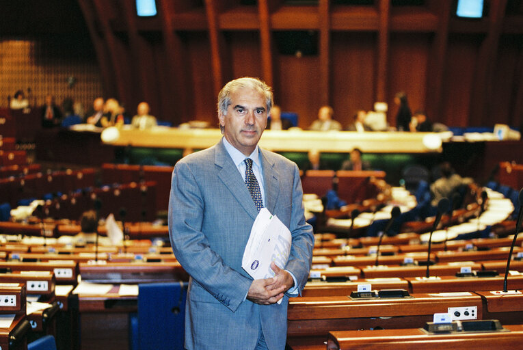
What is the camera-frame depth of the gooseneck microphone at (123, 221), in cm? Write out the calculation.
Edge pixels: (123, 207), (123, 252)
Real span parallel to the image plane ≈ 33.9 cm
Span in pixels = 252 - 207 = 45 px
Focal length ≈ 590 px
Distance from the camera = focal length · real span / span in pixels = 590 · 33.9 / 45 = 444.5 cm
